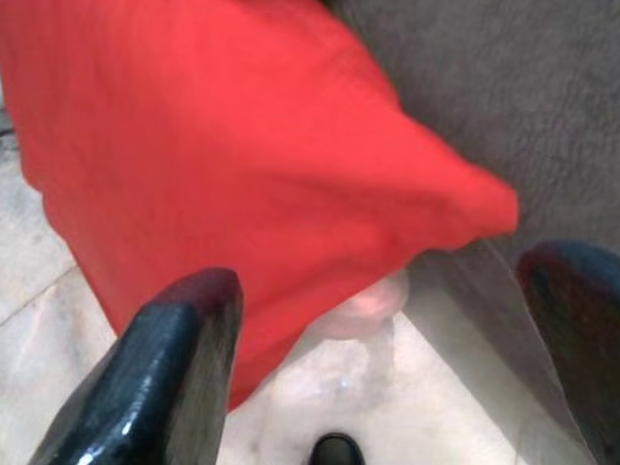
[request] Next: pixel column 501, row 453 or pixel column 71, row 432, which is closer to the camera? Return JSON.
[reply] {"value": "pixel column 71, row 432"}
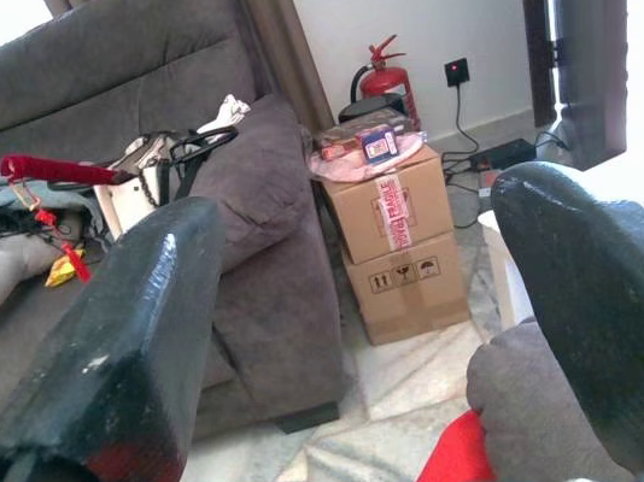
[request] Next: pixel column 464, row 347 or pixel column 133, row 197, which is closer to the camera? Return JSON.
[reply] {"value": "pixel column 133, row 197"}
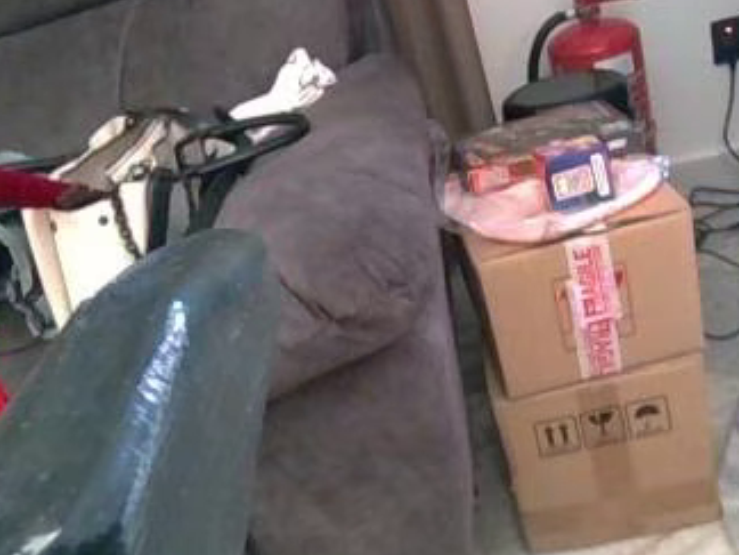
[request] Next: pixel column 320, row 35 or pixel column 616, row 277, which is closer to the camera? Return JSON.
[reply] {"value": "pixel column 616, row 277"}
